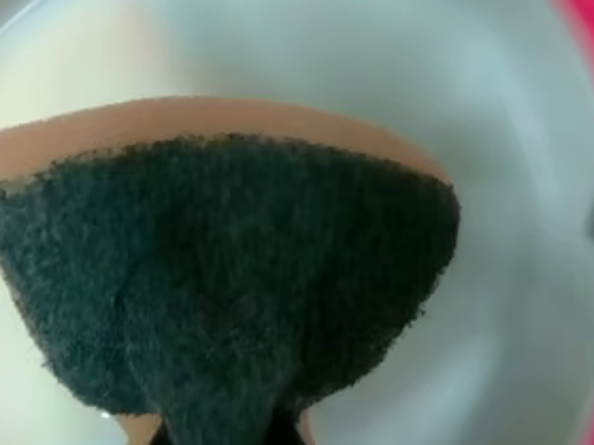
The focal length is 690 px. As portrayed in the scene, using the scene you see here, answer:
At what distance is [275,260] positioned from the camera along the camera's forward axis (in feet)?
0.234

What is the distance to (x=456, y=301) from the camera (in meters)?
0.189

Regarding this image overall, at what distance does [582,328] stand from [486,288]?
1.05 inches

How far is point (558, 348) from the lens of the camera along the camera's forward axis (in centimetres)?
19.2

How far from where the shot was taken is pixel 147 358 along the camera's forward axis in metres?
0.070

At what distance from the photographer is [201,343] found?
0.231 feet

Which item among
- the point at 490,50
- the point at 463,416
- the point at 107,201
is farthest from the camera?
the point at 463,416

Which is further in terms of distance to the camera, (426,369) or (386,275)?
(426,369)

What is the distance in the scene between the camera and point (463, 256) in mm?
187

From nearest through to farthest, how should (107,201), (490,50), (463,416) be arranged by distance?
(107,201)
(490,50)
(463,416)

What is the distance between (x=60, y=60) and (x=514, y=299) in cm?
13.1

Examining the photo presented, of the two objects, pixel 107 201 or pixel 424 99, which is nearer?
pixel 107 201

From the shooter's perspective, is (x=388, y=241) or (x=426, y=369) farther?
(x=426, y=369)

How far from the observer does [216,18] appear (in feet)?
0.501

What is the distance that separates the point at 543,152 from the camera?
183 mm

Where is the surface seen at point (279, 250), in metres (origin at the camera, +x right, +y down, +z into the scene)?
(-0.002, 0.003, 0.071)

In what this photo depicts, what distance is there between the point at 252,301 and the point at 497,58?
4.94 inches

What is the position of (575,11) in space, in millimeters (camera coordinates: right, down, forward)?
(75, -57, 192)

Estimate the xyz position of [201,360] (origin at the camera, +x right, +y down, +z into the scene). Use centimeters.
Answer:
(-1.0, 1.4, 7.1)

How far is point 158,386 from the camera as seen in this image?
71mm

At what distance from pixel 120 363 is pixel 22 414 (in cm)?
9.5

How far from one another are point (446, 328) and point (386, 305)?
0.115 m

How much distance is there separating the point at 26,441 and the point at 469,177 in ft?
0.413
